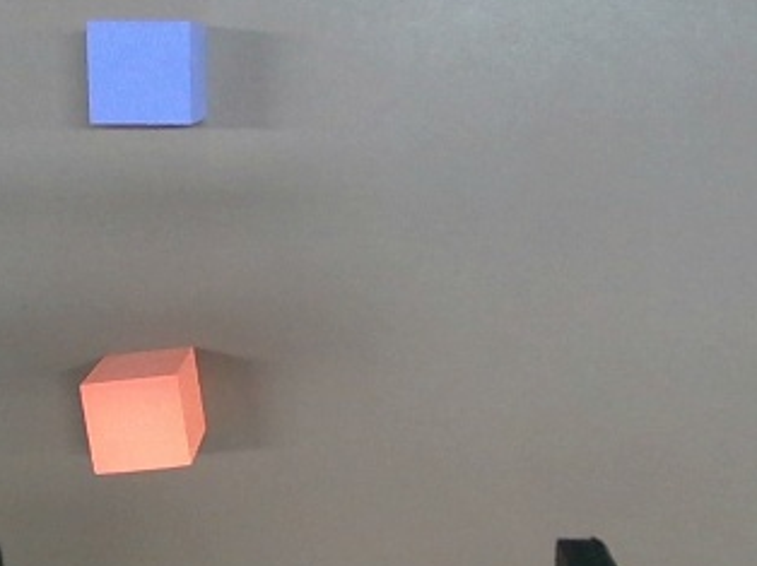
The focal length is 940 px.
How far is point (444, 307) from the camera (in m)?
0.625
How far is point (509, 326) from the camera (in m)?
0.627
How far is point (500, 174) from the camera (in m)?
0.609
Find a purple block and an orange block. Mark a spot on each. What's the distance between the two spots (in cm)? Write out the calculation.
Purple block: pixel (145, 73), depth ~ 54.1 cm
Orange block: pixel (143, 408), depth ~ 57.9 cm
Gap across the image ~ 20.2 cm
Depth gap = 57.9 - 54.1 = 3.8 cm
Distance = sqrt(gap across the image**2 + depth gap**2) = sqrt(20.2**2 + 3.8**2) = 20.6 cm
